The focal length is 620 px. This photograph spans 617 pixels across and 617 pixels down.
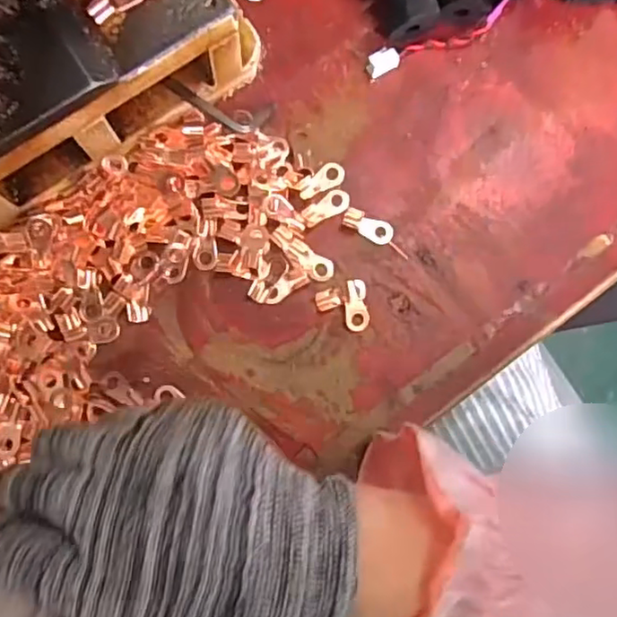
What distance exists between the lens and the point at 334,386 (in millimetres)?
306

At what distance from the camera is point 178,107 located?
303 millimetres

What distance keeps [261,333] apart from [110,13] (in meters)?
0.151

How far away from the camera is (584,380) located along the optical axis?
1025mm

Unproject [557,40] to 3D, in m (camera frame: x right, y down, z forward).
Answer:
(0.129, -0.139, 0.333)

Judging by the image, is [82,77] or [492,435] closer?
[82,77]

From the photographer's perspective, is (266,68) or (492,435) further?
(492,435)

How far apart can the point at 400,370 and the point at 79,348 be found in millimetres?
157

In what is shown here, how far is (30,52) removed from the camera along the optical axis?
0.794 ft

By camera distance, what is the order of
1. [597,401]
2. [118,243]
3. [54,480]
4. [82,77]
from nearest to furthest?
[54,480] → [82,77] → [118,243] → [597,401]

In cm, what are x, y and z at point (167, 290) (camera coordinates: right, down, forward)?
(-7.0, -0.9, 30.5)

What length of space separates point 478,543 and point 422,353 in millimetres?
109

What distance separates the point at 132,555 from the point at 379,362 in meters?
0.171

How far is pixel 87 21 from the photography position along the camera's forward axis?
9.91 inches

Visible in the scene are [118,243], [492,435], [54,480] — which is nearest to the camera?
[54,480]

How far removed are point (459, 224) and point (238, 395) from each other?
0.141 metres

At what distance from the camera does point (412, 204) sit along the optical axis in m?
0.319

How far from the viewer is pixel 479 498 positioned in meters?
0.244

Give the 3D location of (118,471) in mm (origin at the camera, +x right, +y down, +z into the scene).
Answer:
(-56, 48, 181)

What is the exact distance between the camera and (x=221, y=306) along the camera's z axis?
0.306 m

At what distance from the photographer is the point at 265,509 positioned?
197mm

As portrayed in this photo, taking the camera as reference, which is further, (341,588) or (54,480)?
(341,588)

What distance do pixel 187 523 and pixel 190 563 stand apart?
1.1cm
